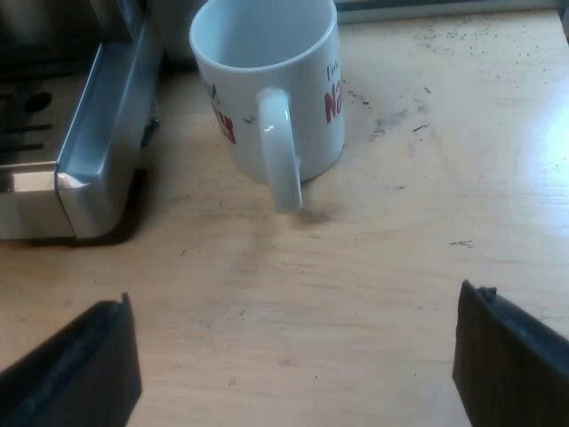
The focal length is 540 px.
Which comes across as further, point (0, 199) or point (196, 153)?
point (196, 153)

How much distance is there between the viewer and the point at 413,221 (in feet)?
1.06

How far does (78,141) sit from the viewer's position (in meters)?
0.32

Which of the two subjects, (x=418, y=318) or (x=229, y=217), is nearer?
(x=418, y=318)

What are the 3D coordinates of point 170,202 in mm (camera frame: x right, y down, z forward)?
(-80, -14, 358)

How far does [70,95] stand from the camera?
34.5 cm

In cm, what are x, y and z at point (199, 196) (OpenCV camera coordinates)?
(-6.1, -1.8, 35.8)

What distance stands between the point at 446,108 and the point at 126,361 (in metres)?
0.32

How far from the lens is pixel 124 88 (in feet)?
1.14

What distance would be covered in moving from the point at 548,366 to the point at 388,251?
0.778ft

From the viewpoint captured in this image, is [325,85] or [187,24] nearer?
[325,85]

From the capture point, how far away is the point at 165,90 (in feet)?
1.39

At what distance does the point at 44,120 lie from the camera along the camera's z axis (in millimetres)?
335

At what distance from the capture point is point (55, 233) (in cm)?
33.6

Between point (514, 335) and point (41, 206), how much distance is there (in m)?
0.30

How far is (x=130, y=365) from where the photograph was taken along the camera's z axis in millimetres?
101

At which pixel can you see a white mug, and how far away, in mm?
(267,80), 281 mm

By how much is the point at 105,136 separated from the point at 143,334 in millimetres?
119
